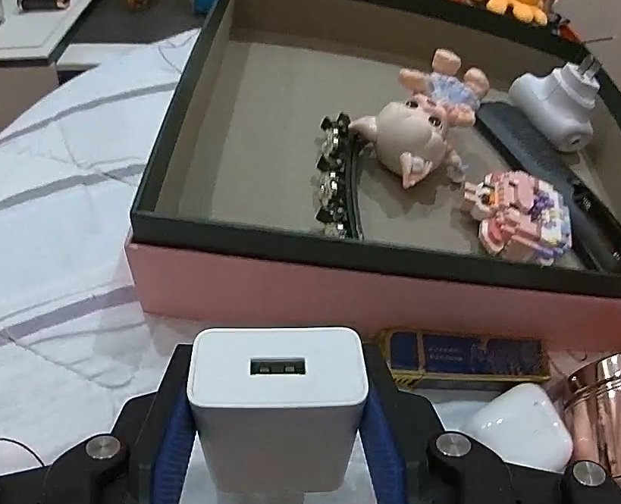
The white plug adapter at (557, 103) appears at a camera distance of 273 millimetres.
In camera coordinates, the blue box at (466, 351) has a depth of 182 millimetres.
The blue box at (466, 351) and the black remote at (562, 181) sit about 138 millimetres from each other.
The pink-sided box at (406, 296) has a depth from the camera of 163 millimetres.
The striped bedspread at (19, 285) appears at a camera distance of 172 millimetres.
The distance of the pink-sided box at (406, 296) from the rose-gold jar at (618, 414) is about 105 millimetres.
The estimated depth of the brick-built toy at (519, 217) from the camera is 213 millimetres.
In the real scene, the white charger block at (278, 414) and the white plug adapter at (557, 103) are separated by 282 millimetres, point to point.
